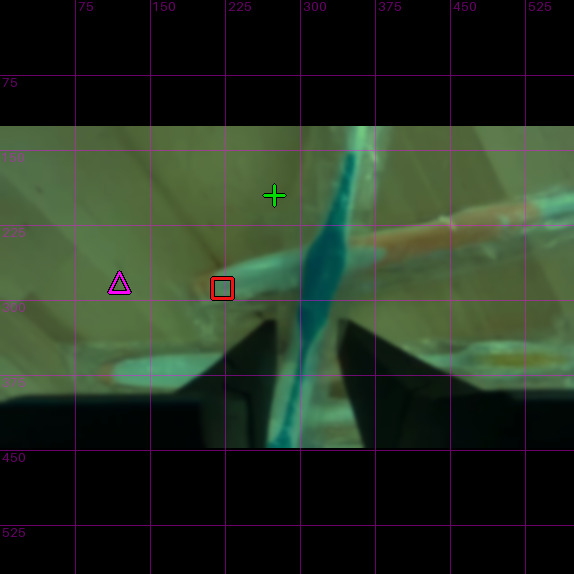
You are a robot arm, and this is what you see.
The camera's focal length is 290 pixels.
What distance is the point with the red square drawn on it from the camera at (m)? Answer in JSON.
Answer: {"result_m": 0.113}
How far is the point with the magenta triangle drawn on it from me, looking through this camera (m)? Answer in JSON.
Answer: {"result_m": 0.115}
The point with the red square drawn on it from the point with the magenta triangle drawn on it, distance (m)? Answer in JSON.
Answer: {"result_m": 0.042}
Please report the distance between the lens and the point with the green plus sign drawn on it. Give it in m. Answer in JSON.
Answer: {"result_m": 0.099}
